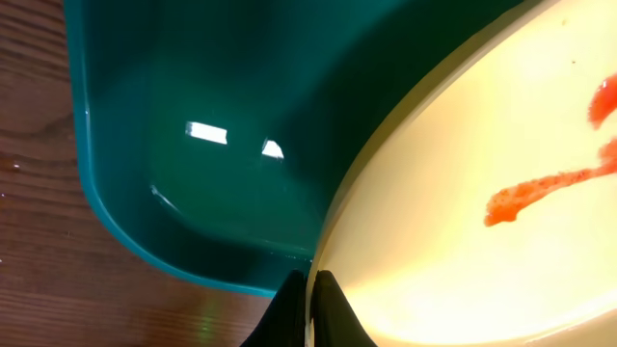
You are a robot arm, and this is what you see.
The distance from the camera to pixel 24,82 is 3.5 inches.
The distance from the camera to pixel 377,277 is 4.5 inches.
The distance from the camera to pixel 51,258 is 5.3 inches.
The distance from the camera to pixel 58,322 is 6.5 inches.
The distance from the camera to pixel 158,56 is 3.3 inches.
